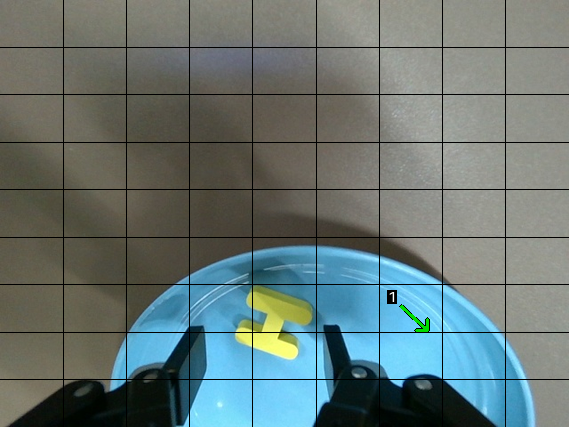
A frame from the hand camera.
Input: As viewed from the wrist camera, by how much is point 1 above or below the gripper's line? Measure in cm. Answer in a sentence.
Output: For the arm to point straight at point 1, its up/down shift in the gripper's own frame is 0.5 centimeters up.
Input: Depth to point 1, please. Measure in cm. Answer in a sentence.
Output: Relative to the camera, point 1 sits at a depth of 16.3 centimeters.
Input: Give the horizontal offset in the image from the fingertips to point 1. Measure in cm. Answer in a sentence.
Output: With respect to the gripper tips, the lateral displacement of point 1 is 7.8 centimeters to the right.
